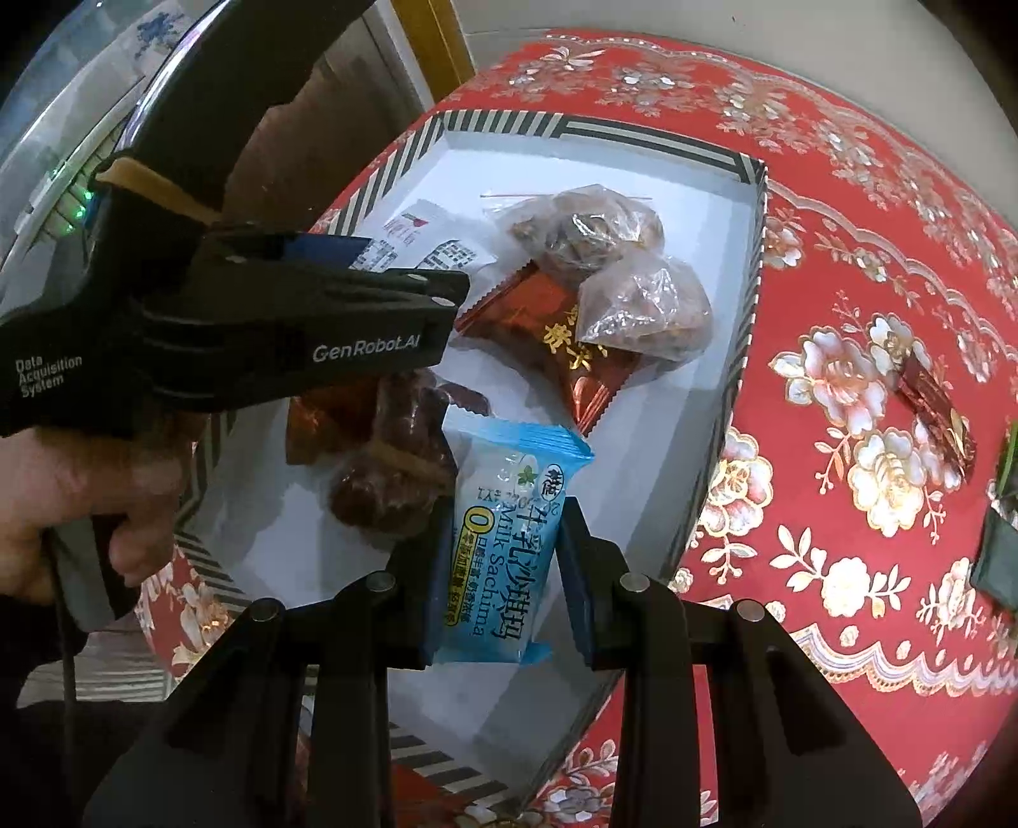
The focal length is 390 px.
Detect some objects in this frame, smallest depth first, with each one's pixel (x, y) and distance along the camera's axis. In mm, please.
1. clear plastic wrapped snack: [644, 302]; 116 mm
2. brown wrapped snack: [392, 483]; 134 mm
3. brown wrapped snack: [572, 235]; 152 mm
4. red candy wrapper: [532, 315]; 152 mm
5. brown wrapped snack: [336, 419]; 159 mm
6. white snack packet: [424, 235]; 166 mm
7. white box tray: [256, 525]; 182 mm

